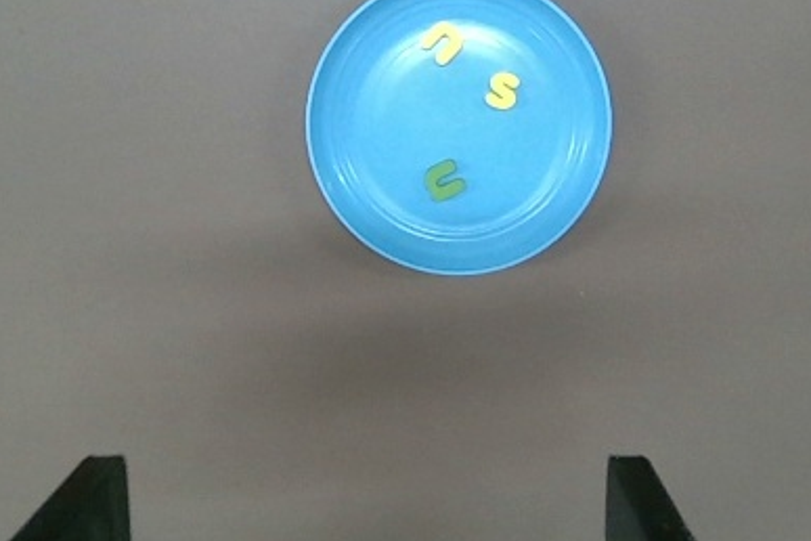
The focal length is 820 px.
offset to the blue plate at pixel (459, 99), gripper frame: 1.4 inches right, 2.9 inches up, 15.2 inches forward
